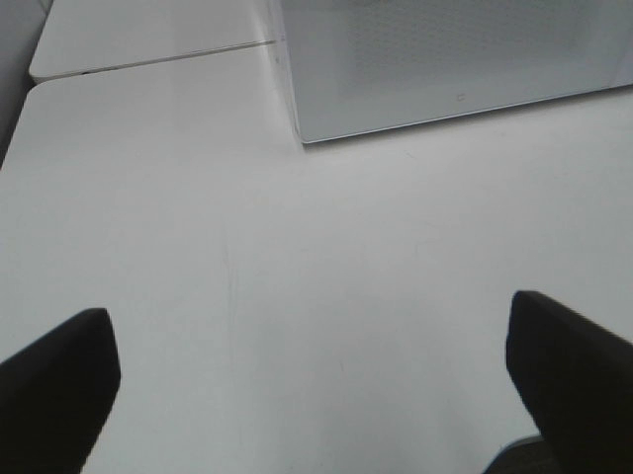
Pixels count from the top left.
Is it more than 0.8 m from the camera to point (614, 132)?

nope

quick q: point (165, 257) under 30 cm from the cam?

nope

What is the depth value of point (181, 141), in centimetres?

approximately 59 cm

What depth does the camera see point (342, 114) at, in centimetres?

approximately 51 cm

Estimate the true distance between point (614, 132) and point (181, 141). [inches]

approximately 19 in

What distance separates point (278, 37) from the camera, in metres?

approximately 0.46 m

